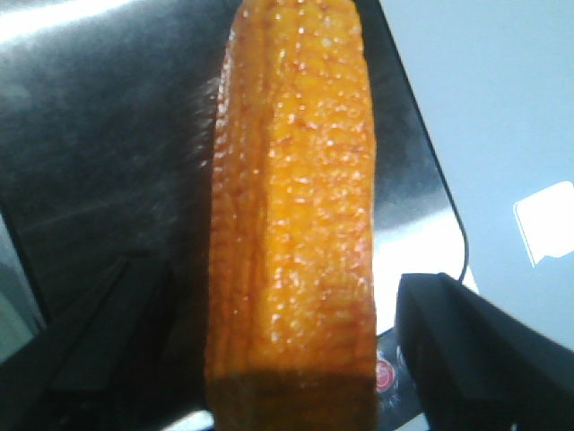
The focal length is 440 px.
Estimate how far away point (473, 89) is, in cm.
21.6
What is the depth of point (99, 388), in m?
0.070
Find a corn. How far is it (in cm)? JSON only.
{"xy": [290, 352], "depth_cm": 8.6}
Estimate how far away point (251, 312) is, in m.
0.089
